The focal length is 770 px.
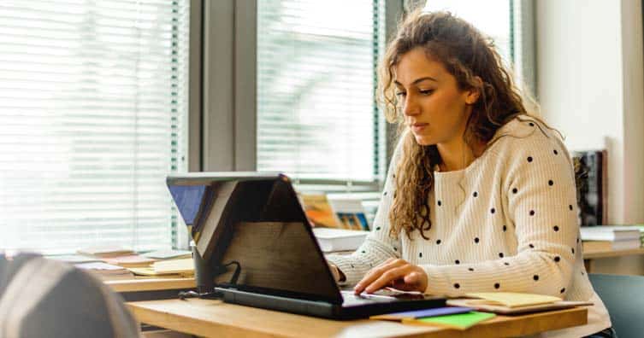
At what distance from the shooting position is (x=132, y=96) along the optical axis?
236 centimetres

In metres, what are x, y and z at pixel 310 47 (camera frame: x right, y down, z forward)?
(-0.04, -0.44, 2.77)

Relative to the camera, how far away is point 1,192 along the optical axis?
6.95 ft

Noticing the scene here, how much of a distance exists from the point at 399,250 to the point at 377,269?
629mm

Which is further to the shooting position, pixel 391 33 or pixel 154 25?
pixel 391 33

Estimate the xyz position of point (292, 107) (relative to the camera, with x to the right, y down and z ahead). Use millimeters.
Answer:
(-103, -217, 2717)

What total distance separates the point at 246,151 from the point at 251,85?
0.22 metres

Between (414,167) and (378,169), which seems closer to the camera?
(414,167)

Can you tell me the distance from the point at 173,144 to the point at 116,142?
20 centimetres

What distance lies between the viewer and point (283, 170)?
271 centimetres

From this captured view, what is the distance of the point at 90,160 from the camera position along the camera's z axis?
7.45 ft

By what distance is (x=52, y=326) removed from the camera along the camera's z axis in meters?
0.59

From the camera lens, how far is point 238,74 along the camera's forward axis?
2531mm

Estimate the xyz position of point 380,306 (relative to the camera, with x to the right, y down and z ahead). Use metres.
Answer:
(0.09, 0.22, 1.20)

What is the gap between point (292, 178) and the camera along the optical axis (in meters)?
2.72

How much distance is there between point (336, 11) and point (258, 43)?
0.39m

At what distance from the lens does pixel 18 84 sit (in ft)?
7.09

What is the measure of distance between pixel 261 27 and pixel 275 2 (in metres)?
0.11

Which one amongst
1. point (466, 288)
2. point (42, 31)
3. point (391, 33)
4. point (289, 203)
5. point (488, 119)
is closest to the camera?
point (289, 203)

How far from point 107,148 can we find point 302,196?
0.68 metres

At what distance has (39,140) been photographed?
2.19 metres

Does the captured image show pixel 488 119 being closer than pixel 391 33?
Yes

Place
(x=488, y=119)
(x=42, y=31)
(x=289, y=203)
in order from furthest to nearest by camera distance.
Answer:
(x=42, y=31), (x=488, y=119), (x=289, y=203)
